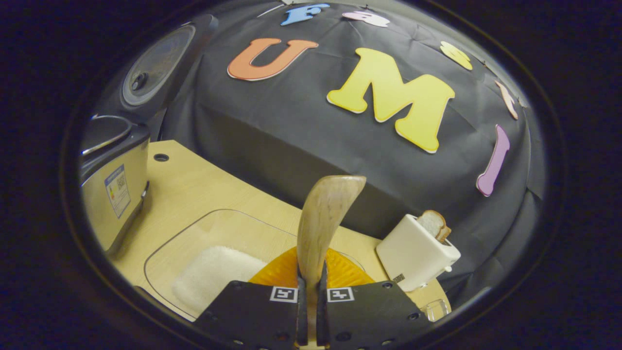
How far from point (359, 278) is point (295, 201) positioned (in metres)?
0.414

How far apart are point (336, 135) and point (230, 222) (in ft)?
1.148

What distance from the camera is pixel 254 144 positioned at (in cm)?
46.4

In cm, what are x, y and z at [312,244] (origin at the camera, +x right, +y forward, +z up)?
(0.3, 8.2, -3.4)

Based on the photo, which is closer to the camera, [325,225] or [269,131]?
[325,225]

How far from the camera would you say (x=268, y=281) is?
0.259 feet

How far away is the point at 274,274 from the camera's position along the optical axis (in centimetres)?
8.7

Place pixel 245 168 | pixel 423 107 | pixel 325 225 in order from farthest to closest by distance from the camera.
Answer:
1. pixel 245 168
2. pixel 423 107
3. pixel 325 225

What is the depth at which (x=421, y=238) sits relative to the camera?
0.274 meters

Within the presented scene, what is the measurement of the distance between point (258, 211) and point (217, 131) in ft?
1.310

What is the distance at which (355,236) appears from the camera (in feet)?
1.409

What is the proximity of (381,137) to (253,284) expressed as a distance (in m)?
0.438

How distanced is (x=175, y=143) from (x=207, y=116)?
21.5 cm

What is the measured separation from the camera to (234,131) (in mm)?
470

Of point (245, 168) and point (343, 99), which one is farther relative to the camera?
point (245, 168)

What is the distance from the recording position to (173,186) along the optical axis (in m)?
0.271

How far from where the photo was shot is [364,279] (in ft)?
0.261

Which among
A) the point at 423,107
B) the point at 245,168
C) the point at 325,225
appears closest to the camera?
the point at 325,225

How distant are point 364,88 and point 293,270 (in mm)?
500

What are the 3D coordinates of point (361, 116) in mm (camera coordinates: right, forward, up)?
(145, 376, 226)

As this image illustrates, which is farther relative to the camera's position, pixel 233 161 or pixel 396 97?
pixel 233 161

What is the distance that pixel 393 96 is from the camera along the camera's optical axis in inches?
13.08

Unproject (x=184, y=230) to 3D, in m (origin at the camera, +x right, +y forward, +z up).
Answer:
(-0.207, 0.200, -0.078)
